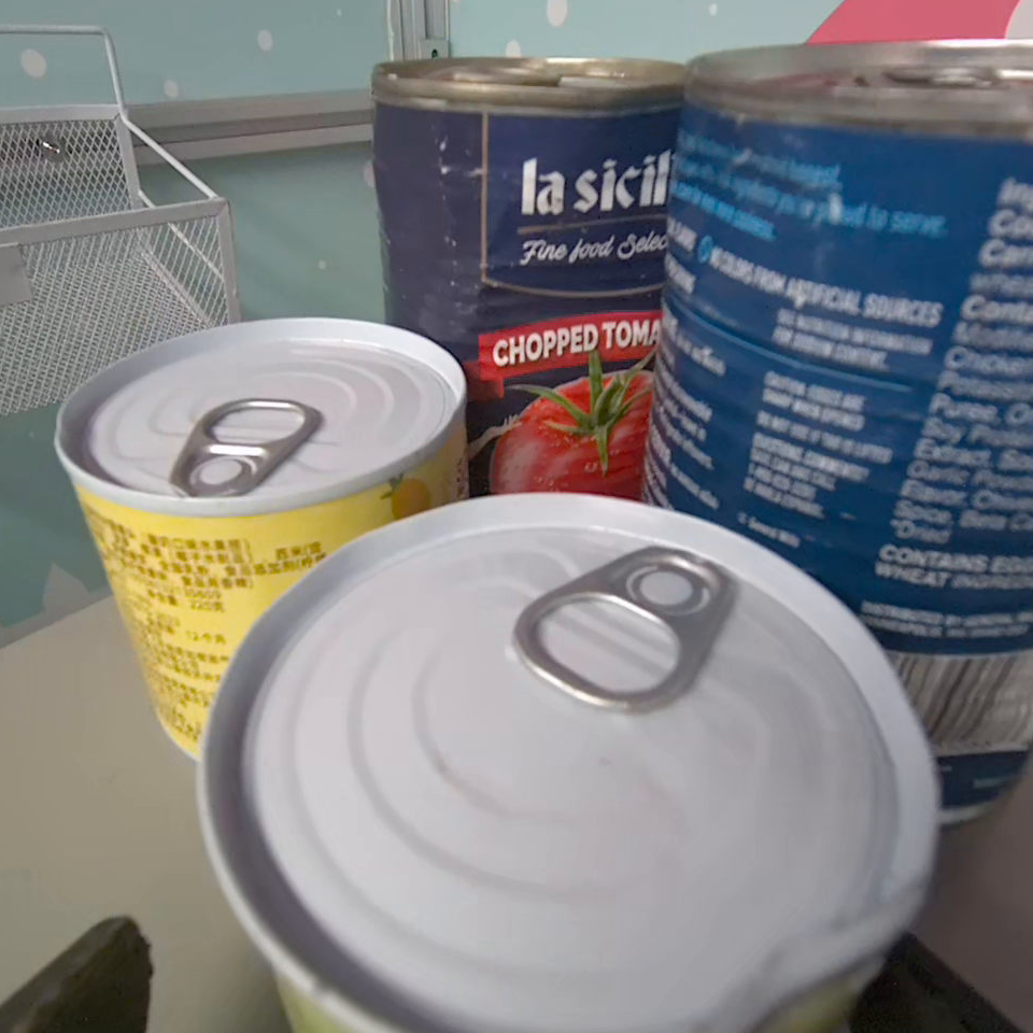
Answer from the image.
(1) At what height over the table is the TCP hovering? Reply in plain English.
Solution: The tips are 0.023m up.
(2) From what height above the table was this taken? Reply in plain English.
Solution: The camera is at 0.119m.
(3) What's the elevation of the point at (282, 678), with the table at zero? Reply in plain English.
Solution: Its height is 0.059m.
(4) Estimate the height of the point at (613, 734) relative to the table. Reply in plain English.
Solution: Its height is 0.059m.
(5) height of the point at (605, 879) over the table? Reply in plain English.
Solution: Its height is 0.060m.
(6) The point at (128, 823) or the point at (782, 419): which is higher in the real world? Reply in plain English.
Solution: It's the point at (782, 419).
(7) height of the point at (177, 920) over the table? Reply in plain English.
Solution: It's 0.000m up.
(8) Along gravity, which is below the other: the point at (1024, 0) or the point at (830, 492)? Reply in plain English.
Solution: It's the point at (830, 492).
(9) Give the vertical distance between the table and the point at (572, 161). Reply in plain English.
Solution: Its height is 0.096m.
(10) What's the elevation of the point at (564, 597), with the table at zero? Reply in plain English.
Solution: Its height is 0.060m.
